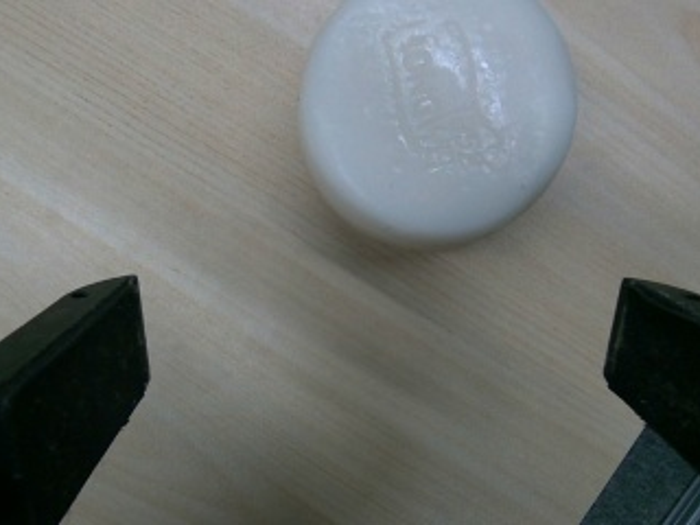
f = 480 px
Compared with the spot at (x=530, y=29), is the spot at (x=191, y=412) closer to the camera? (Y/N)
N
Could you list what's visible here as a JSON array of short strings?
["round white object with a raised mark", "left black gripper finger", "right black gripper finger", "pale wood-grain surface", "dark grey area in the bottom right corner"]
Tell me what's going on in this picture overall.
A smooth, round white object that looks like a bar of soap, with a raised mark on top, rests on a pale wood-grain surface. Two black gripper fingers reach in from the sides, open and not touching it. A bit of something dark grey shows in the bottom right corner.
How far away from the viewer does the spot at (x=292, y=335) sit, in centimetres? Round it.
approx. 15 cm
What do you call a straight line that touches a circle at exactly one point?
It is called a tangent.
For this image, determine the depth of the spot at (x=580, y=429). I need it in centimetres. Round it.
approx. 15 cm
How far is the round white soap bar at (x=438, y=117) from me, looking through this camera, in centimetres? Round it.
approx. 11 cm
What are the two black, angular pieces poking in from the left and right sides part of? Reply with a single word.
Gripper
